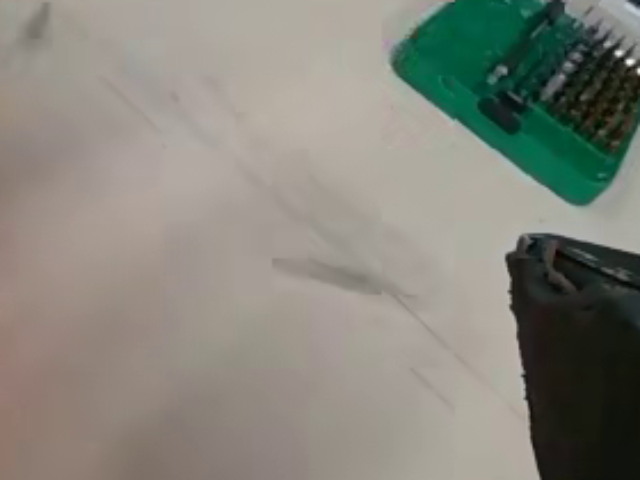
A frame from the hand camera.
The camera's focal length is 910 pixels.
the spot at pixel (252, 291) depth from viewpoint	11 inches.
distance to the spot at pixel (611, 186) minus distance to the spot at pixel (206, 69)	4 inches.
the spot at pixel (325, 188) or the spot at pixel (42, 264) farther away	The spot at pixel (325, 188).
